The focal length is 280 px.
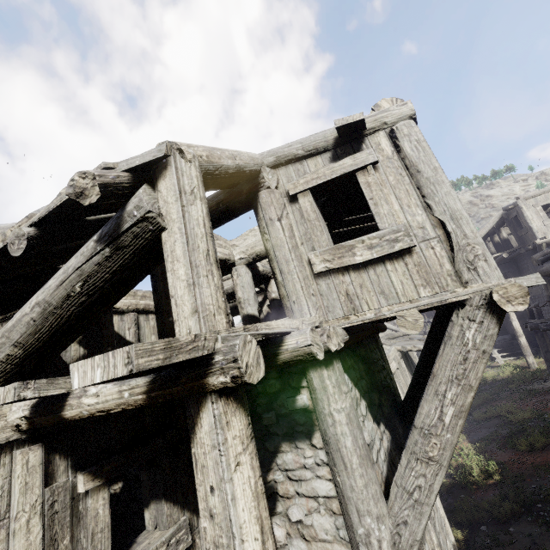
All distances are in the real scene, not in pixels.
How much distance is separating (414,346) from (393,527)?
1445 centimetres

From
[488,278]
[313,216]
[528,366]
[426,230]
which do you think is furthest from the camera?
[528,366]

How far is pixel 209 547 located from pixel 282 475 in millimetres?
2398

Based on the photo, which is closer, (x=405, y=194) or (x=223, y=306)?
(x=223, y=306)

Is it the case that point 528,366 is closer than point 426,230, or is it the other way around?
point 426,230

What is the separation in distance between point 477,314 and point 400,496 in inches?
88.0

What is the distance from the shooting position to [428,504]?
3.03 m

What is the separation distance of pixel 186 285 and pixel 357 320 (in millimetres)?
2402

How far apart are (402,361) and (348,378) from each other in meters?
13.6

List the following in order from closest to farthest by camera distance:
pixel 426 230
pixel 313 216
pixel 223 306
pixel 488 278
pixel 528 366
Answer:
1. pixel 223 306
2. pixel 488 278
3. pixel 426 230
4. pixel 313 216
5. pixel 528 366

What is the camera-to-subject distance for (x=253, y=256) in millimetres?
7270

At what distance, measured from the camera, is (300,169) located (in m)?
4.40

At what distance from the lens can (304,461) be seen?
360cm

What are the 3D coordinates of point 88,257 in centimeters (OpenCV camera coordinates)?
(-159, -15, 235)

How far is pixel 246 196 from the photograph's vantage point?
453 centimetres

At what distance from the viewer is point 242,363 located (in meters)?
1.64

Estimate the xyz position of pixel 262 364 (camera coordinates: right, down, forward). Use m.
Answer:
(-0.08, 0.60, 1.84)

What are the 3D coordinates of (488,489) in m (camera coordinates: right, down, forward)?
(6.63, 6.65, 8.53)

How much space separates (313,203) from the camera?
4160 mm

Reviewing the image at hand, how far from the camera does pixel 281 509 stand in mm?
3631

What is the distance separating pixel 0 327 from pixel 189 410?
24.2 feet

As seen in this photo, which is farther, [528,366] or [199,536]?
[528,366]

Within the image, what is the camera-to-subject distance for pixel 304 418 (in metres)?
3.69
